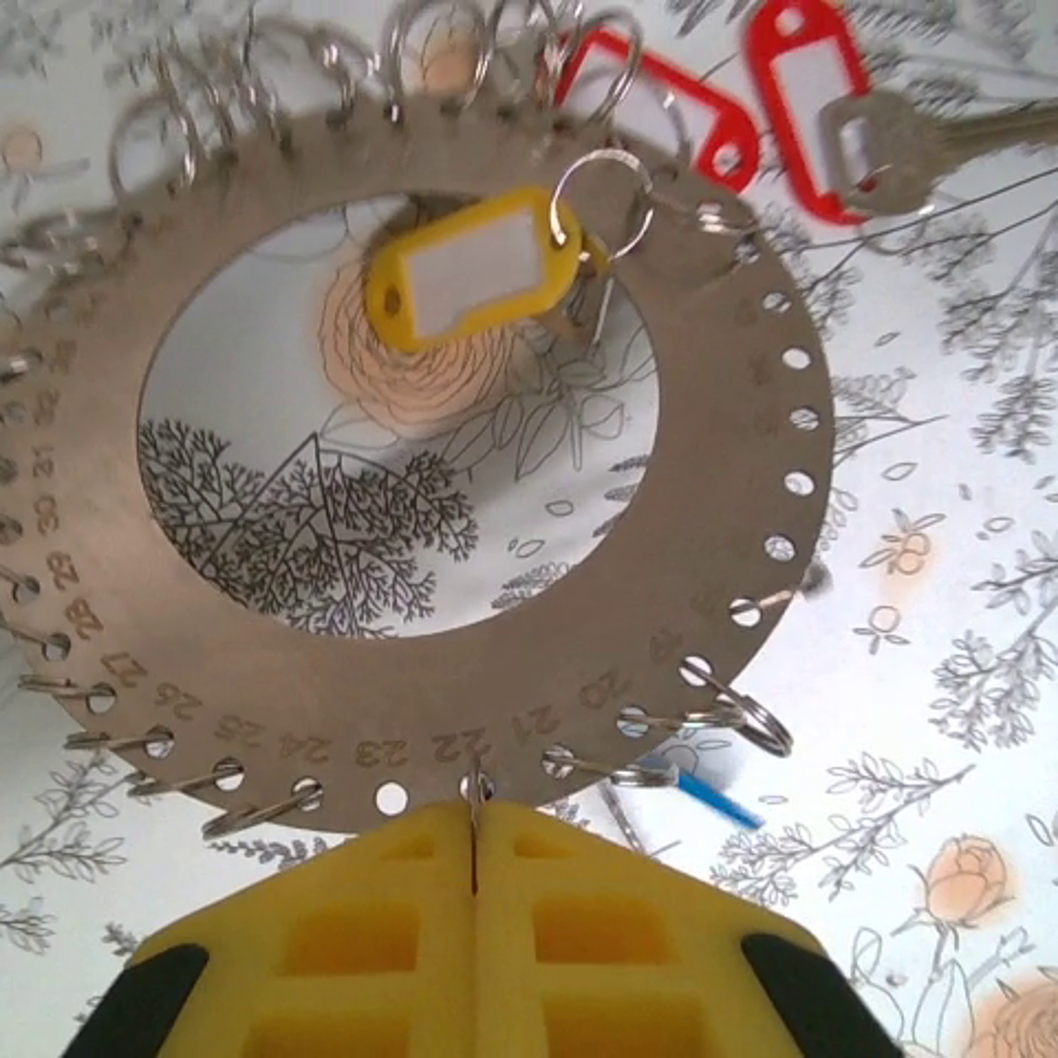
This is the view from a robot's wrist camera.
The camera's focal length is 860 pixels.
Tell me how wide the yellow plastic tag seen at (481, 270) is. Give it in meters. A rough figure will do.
0.02 meters.

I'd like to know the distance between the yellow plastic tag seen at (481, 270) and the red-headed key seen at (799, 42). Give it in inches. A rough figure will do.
3 inches.

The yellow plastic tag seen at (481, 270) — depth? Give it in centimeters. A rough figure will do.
15 centimeters.

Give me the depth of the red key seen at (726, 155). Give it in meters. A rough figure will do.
0.18 meters.

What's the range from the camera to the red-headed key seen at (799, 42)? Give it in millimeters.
174 millimeters.

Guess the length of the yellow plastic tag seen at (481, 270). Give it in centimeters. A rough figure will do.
4 centimeters.

